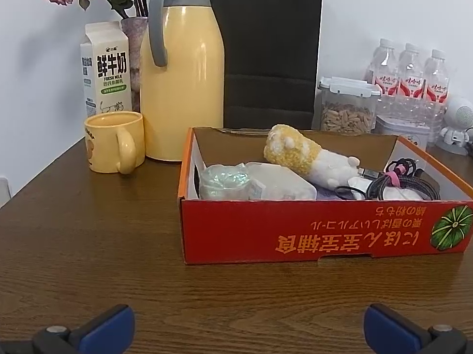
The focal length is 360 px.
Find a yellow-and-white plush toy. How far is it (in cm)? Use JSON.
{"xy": [326, 169], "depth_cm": 46.1}
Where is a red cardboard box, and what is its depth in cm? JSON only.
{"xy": [221, 232], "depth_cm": 32.2}
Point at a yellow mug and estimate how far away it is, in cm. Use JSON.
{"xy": [116, 134], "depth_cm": 48.3}
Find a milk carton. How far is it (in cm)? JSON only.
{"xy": [106, 45], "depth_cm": 54.4}
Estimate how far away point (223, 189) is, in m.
0.391
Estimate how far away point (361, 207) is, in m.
0.322
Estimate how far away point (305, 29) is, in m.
0.582
